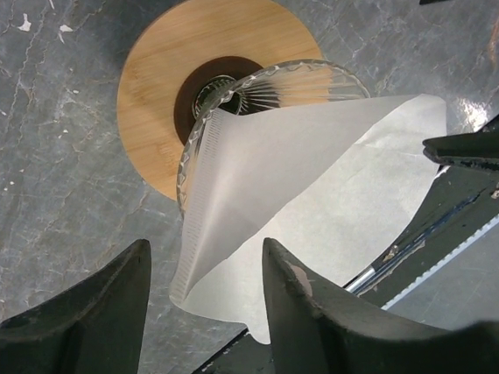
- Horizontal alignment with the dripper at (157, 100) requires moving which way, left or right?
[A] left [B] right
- [A] left
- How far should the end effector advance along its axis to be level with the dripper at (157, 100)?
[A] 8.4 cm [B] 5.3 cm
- [A] 8.4 cm
